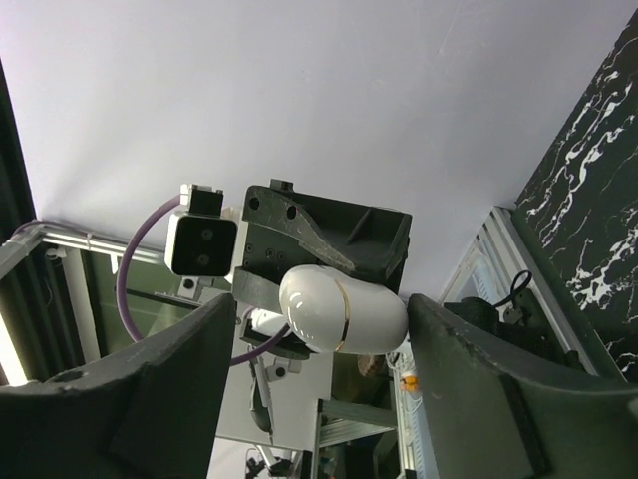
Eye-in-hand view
<question>please estimate depth for point (x=446, y=172)
Options: 174.7 cm | 71.6 cm | 272.9 cm | 111.8 cm</question>
<answer>71.6 cm</answer>
<question>Camera distance of point (x=248, y=185)?
Options: 239.8 cm | 76.8 cm | 135.7 cm | 423.8 cm</question>
<answer>76.8 cm</answer>
<question>What's the z-distance of point (x=178, y=15) from the camera?
Options: 21.2 cm | 98.4 cm | 35.3 cm | 59.0 cm</question>
<answer>59.0 cm</answer>
